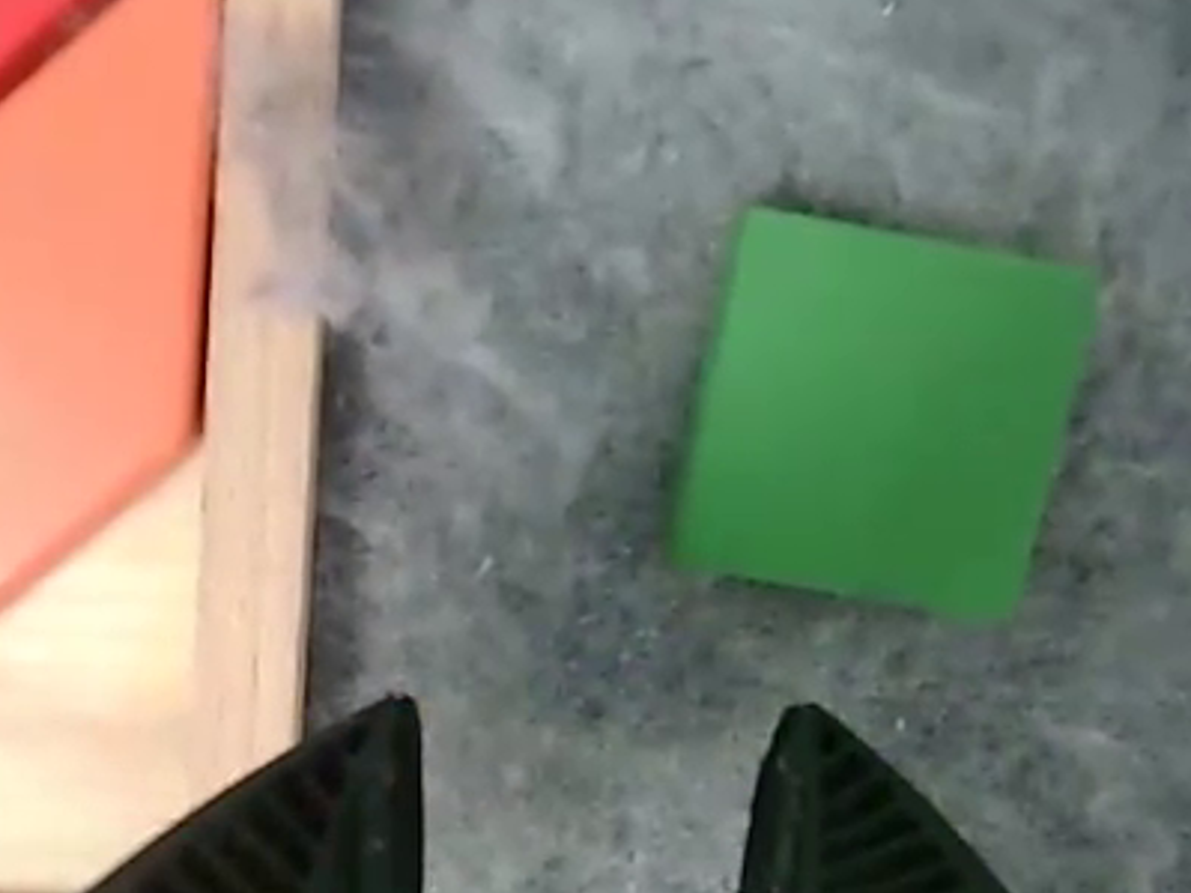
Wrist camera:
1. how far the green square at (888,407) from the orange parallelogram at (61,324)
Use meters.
0.085 metres
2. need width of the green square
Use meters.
I'd say 0.038 metres.
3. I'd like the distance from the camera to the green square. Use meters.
It's 0.139 metres away.
